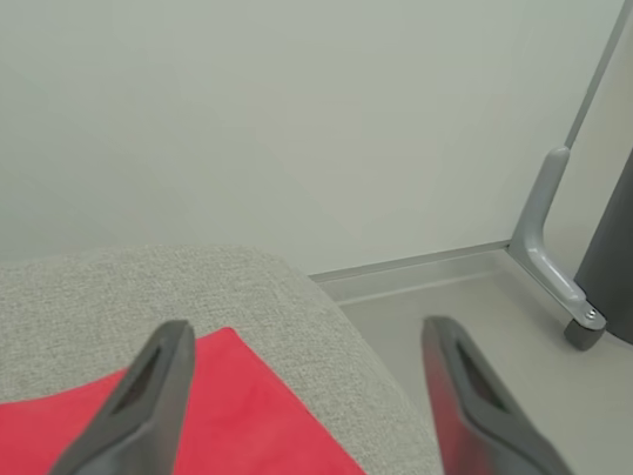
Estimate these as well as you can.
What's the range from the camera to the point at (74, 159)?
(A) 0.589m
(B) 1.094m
A
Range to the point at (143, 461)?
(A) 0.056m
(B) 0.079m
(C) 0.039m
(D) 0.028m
B
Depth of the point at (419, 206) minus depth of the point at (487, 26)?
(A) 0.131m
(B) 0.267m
A
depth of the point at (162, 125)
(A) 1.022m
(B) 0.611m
B
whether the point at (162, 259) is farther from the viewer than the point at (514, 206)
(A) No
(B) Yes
A
